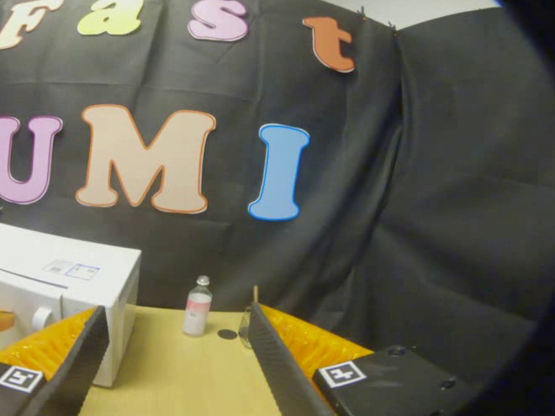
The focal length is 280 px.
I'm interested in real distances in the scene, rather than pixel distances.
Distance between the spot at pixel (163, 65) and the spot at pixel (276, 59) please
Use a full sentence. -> distance from the spot at pixel (163, 65) to the spot at pixel (276, 59) is roughly 32.7 cm
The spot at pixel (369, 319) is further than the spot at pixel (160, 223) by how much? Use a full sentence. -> Compared with the spot at pixel (160, 223), the spot at pixel (369, 319) is farther from the lens by 18.1 cm.
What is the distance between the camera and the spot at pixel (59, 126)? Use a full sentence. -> The distance between the lens and the spot at pixel (59, 126) is 48.7 cm.
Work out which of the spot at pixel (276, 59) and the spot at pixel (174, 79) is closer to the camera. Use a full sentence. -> Comparing the spot at pixel (276, 59) with the spot at pixel (174, 79), the nearer to the camera is the spot at pixel (174, 79).
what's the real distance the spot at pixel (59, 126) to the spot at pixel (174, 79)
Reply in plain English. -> Straight-line distance, the spot at pixel (59, 126) to the spot at pixel (174, 79): 34.4 cm.
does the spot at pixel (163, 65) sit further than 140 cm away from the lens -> No
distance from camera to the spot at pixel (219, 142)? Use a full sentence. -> The distance between the lens and the spot at pixel (219, 142) is 65.6 cm.
